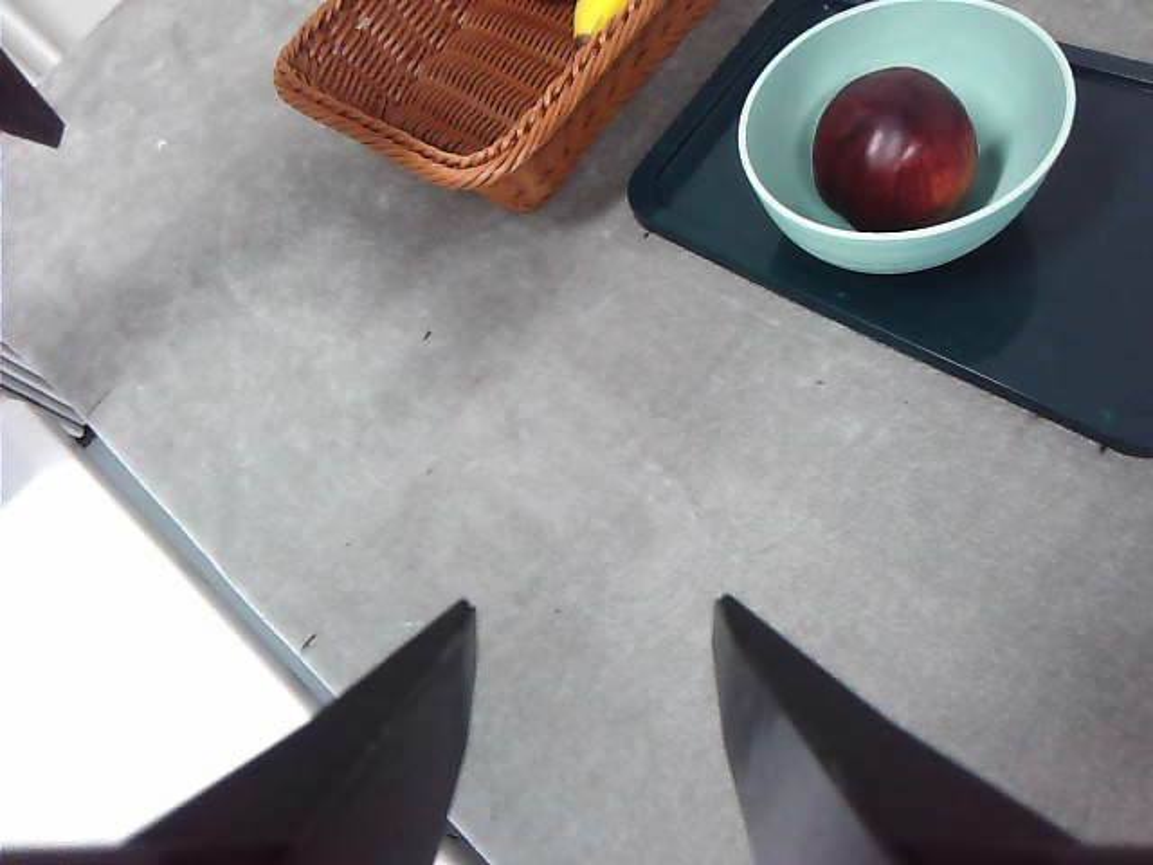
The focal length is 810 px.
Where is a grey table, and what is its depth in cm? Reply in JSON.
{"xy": [541, 451], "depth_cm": 36.2}
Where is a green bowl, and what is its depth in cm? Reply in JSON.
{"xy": [779, 175], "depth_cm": 34.7}
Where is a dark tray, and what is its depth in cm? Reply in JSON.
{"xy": [1062, 307], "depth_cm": 31.4}
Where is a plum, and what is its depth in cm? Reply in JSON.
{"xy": [896, 145], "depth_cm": 30.5}
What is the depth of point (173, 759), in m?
0.356
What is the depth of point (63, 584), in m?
0.417
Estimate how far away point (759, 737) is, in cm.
9.7
